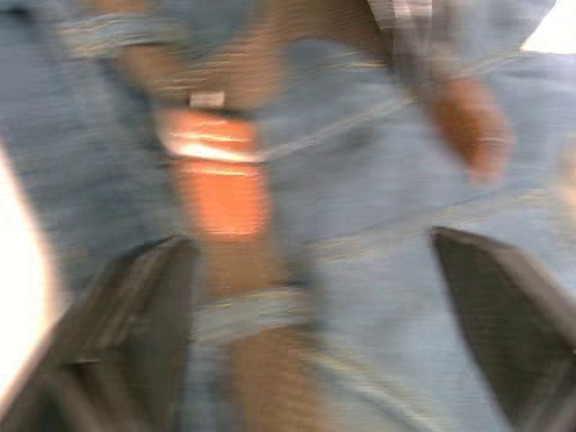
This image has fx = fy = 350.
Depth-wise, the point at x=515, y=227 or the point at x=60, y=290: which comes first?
the point at x=60, y=290
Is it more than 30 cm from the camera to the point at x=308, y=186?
nope
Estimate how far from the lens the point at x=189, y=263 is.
9.4 cm
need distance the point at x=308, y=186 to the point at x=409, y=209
5.6 cm
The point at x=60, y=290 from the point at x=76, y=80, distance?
8.8 cm
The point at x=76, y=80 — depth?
14.9 cm
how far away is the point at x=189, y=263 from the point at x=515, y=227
18.8 cm
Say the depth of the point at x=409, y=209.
17.9 cm
